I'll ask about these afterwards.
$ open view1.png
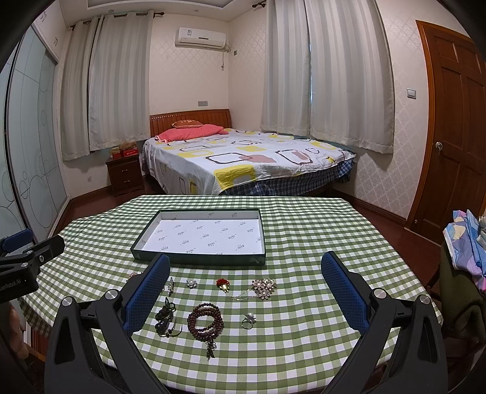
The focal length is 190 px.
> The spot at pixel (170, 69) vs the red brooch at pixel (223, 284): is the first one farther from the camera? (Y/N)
Y
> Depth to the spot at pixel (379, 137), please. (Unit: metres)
1.244 m
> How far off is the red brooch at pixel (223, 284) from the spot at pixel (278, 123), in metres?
2.131 m
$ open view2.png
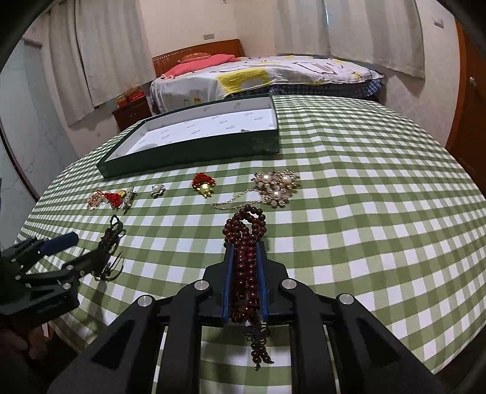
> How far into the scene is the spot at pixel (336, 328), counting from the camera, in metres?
0.053 m
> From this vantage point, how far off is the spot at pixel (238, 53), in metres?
2.227 m
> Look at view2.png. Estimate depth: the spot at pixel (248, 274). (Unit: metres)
0.098 m
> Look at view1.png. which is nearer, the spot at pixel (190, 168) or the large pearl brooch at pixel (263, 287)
the large pearl brooch at pixel (263, 287)
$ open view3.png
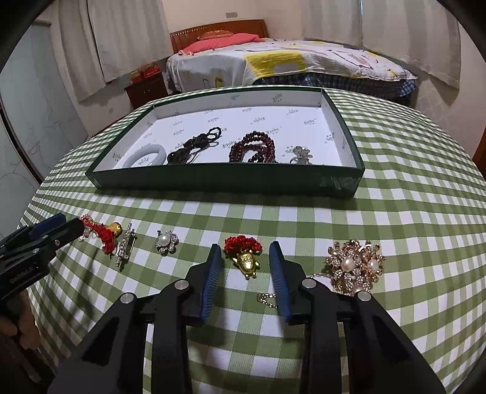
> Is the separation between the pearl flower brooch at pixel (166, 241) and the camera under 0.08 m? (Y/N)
N
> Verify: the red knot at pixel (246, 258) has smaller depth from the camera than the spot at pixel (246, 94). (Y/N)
Y
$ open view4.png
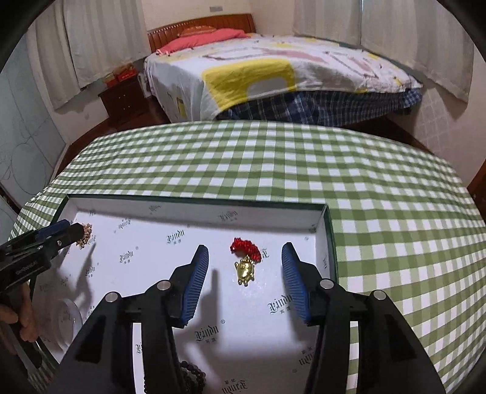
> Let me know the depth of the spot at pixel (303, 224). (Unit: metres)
0.148 m
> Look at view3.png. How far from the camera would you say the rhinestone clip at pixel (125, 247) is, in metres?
0.139 m
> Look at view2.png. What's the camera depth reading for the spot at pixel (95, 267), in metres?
0.136 m
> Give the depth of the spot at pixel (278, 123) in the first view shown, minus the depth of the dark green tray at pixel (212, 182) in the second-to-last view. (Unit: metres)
1.935 m
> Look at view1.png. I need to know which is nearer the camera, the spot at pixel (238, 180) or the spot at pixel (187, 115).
the spot at pixel (238, 180)
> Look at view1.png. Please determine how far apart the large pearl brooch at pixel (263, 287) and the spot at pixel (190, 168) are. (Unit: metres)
0.823 m
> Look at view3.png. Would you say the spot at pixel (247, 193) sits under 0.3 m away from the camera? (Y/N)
Y
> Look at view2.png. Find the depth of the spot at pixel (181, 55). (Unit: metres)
1.855 m
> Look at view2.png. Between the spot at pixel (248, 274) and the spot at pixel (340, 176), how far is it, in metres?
0.156 m
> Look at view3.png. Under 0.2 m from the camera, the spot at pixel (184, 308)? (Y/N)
Y
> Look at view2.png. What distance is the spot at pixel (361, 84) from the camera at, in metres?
0.906 m
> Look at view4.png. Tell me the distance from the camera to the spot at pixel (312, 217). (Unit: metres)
0.140 m
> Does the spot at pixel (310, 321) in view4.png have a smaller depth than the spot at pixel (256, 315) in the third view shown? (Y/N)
Y
